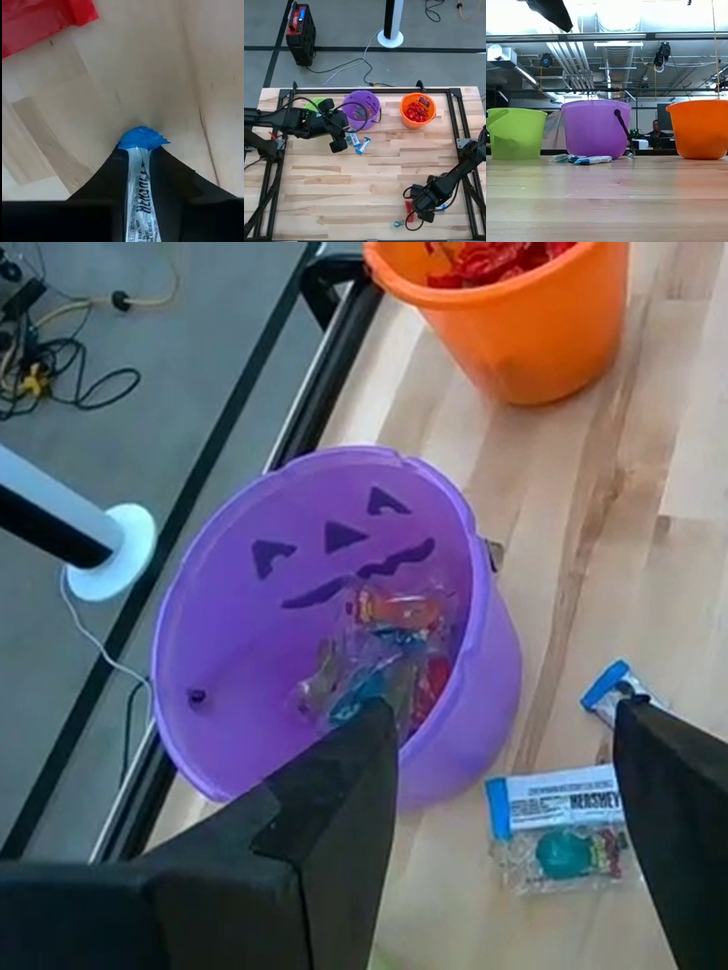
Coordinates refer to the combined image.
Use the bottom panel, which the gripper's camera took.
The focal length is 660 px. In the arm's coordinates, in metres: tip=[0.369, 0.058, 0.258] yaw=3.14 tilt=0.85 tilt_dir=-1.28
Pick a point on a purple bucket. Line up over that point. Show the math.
Purple bucket: at (326, 627)
Going straight down, the gripper lands at: (634, 865)
Gap right in the picture ≈ -0.174 m
Gap up in the picture ≈ 0.148 m
Picture right, in the arm's axes = (cos(yaw), sin(yaw)) = (cos(3.14), sin(3.14)) = (-1.000, 0.002)
Picture up, in the arm's axes = (-sin(yaw), cos(yaw)) = (-0.002, -1.000)
Move = gap right × picture right + gap up × picture up = -0.174 × (-1.000, 0.002) + 0.148 × (-0.002, -1.000) = (0.174, -0.148) m
Goal = tip + move = (0.369, 0.058) + (0.174, -0.148) = (0.543, -0.090) m
Length of the move = √(0.174² + (-0.148)²) = 0.228 m
Already lined up (within 0.02 m)? 0.228 ≥ 0.02, so no
